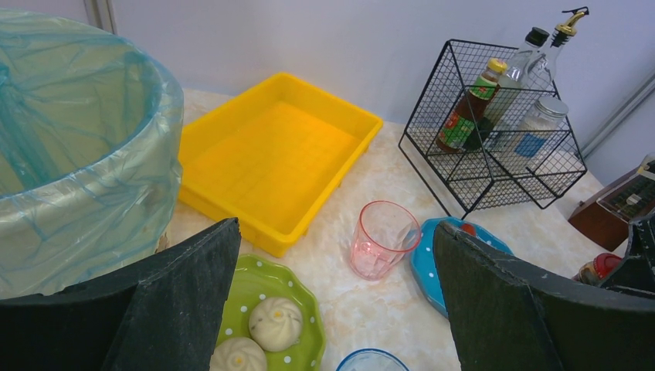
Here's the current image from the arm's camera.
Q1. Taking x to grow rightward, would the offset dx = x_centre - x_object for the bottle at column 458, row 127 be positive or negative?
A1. Negative.

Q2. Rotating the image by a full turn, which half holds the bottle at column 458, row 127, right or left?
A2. Right.

